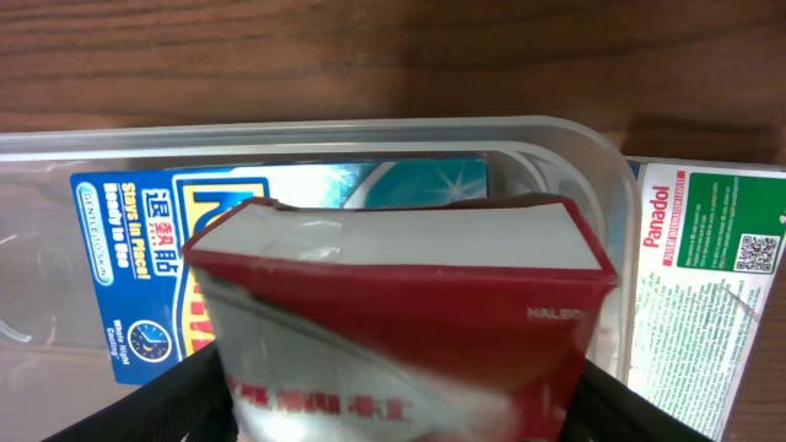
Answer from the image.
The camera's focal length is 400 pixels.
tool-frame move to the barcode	13 centimetres right, 0 centimetres up, 5 centimetres forward.
